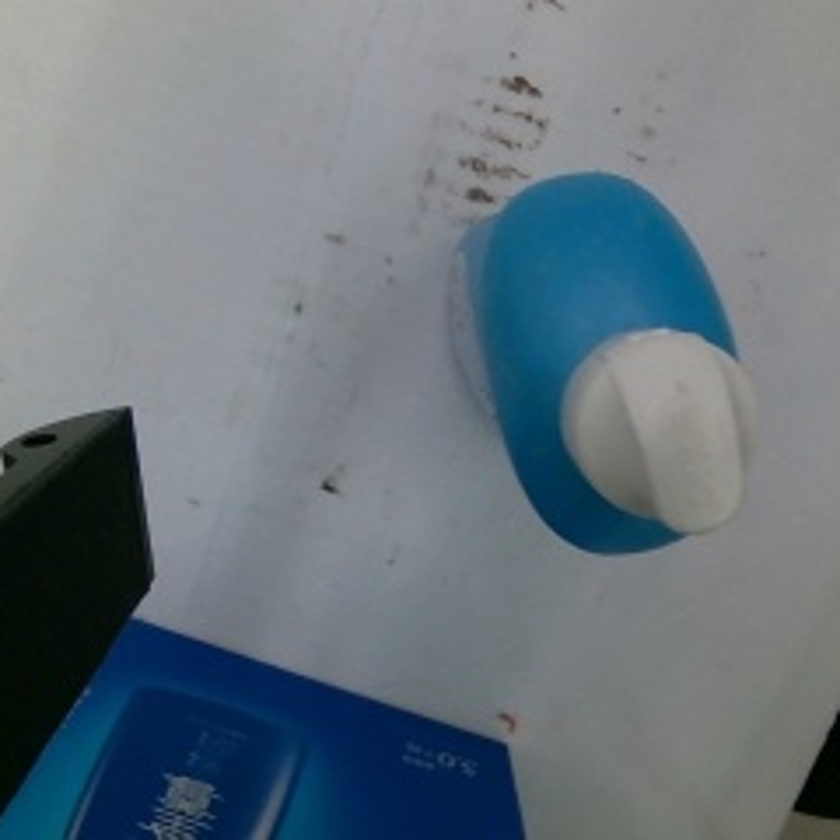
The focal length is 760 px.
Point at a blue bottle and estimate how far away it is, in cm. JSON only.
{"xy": [596, 358], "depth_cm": 13.4}
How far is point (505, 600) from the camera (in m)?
0.337
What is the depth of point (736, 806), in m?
0.359
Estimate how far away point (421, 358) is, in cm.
31.8
